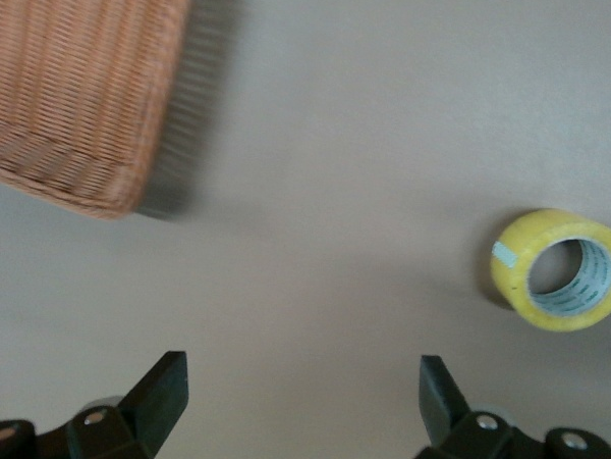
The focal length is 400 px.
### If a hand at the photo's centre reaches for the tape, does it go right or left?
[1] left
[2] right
2

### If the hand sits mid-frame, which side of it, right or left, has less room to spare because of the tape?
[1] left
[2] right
2

